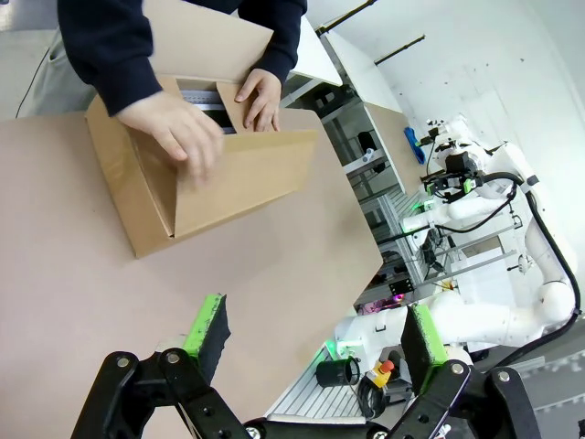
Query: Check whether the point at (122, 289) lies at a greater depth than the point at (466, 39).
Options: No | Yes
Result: No
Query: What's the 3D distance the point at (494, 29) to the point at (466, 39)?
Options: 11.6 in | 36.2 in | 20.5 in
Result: 11.6 in
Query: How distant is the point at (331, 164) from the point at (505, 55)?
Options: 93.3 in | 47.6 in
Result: 93.3 in
